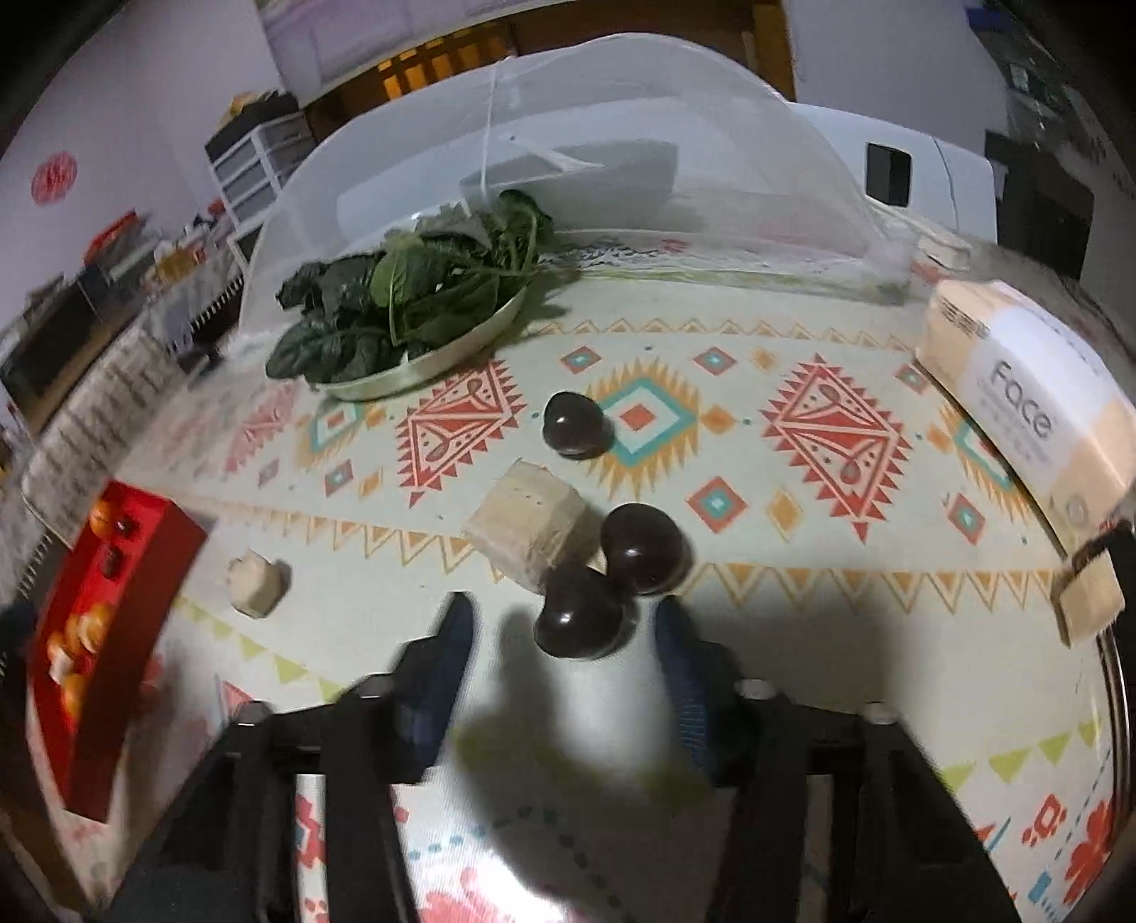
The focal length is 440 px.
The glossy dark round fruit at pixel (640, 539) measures 25mm across.
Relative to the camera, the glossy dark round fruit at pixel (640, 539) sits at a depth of 126mm.
